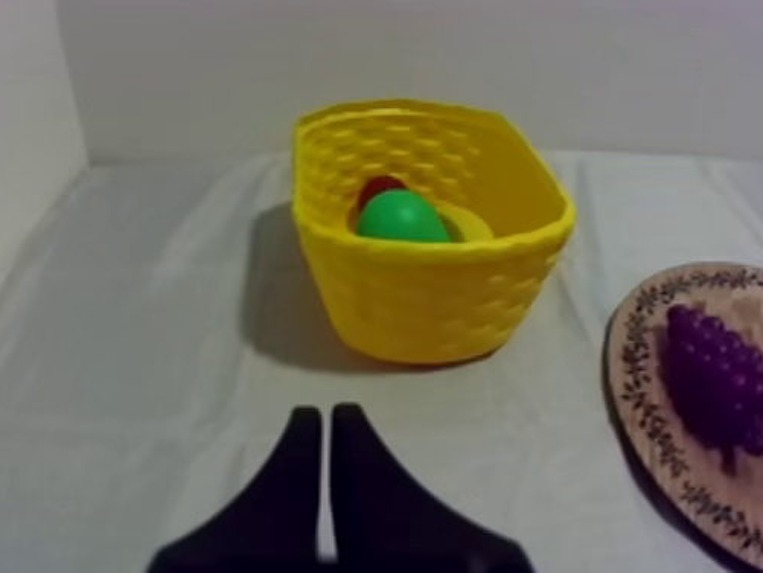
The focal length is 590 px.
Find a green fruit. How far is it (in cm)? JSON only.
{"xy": [405, 218], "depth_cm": 46.2}
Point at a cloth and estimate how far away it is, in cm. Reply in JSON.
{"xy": [105, 351], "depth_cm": 46.0}
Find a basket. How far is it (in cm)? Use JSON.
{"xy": [433, 297], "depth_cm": 36.6}
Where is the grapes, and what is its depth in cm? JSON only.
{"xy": [719, 374], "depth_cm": 33.1}
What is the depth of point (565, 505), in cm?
31.8
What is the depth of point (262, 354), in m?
0.440
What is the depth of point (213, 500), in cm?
34.1
